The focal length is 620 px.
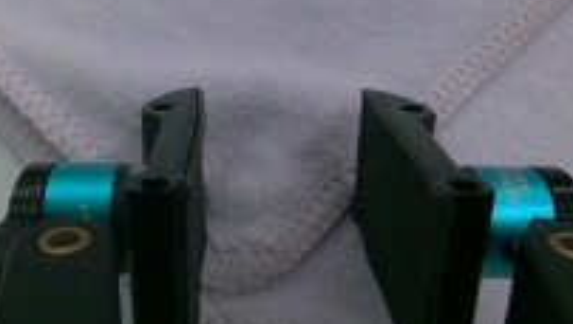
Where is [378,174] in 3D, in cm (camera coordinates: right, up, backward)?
(1.3, -0.2, -8.9)

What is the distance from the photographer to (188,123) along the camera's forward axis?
0.085 meters

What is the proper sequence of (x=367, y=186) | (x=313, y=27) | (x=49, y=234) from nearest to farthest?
(x=49, y=234), (x=367, y=186), (x=313, y=27)

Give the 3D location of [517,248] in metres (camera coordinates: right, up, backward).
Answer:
(0.028, -0.011, -0.081)

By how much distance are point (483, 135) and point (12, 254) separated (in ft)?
0.252

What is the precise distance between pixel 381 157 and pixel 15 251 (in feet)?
0.162

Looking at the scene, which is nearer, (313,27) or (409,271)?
(409,271)

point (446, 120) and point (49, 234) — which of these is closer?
point (49, 234)

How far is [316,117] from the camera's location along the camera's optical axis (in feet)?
0.335

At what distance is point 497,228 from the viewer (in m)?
0.080

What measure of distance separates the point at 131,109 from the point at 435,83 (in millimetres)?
53

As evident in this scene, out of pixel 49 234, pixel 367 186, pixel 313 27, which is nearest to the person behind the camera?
pixel 49 234

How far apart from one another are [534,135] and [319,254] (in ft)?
0.138

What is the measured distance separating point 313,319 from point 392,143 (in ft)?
0.124

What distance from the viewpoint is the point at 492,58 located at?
0.115 metres

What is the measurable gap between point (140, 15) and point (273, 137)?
36mm

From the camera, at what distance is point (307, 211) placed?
9.6cm

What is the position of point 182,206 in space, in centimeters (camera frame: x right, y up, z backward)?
(-1.2, -0.5, -7.1)

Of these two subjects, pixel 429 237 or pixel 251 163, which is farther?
pixel 251 163

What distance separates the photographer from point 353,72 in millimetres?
110

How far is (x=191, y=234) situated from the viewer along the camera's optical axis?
0.075m

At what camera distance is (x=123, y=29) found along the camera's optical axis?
108 millimetres

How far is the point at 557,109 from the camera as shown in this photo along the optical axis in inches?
4.94
